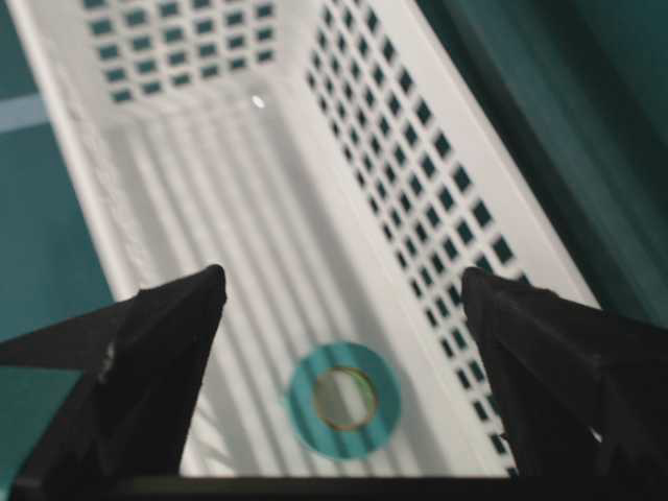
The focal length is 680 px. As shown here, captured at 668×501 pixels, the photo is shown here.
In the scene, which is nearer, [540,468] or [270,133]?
[540,468]

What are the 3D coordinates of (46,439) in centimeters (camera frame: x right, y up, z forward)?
(-3.3, -2.1, 7.8)

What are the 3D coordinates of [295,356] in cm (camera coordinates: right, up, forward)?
(-1.6, -4.6, 32.6)

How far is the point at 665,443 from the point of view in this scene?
7.7cm

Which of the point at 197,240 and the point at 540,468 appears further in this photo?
the point at 197,240

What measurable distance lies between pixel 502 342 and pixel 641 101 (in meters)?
0.284

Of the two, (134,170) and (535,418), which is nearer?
(535,418)

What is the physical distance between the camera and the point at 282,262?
0.344 metres

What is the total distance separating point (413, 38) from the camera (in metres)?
0.254

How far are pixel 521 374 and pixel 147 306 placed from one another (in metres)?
0.071

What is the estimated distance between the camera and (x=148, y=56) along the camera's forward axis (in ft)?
1.072

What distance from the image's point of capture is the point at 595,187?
13.96 inches

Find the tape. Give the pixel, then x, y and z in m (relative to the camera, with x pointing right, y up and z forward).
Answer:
[344,399], at (0.007, -0.065, 0.315)

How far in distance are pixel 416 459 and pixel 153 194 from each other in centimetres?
18.4

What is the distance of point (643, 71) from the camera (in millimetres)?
359

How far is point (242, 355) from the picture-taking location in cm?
32.4

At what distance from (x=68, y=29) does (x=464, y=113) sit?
6.70 inches

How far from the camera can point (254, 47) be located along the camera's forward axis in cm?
35.5
